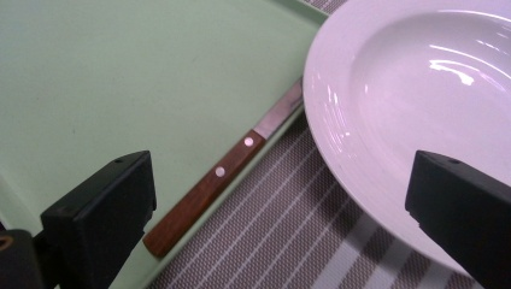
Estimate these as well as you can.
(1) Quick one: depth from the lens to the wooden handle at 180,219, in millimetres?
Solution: The range from the camera to the wooden handle at 180,219 is 160 millimetres.
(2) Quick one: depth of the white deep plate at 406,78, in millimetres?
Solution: The range from the camera to the white deep plate at 406,78 is 196 millimetres.
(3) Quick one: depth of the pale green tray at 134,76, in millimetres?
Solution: The range from the camera to the pale green tray at 134,76 is 218 millimetres.
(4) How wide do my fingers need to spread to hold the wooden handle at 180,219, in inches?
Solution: The breadth of the wooden handle at 180,219 is about 0.6 inches.
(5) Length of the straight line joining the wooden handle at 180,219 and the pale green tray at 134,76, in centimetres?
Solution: Straight-line distance, the wooden handle at 180,219 to the pale green tray at 134,76: 13.0 centimetres.
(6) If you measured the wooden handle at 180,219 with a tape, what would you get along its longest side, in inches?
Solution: The real-world length of the wooden handle at 180,219 comes to approximately 3.9 inches.
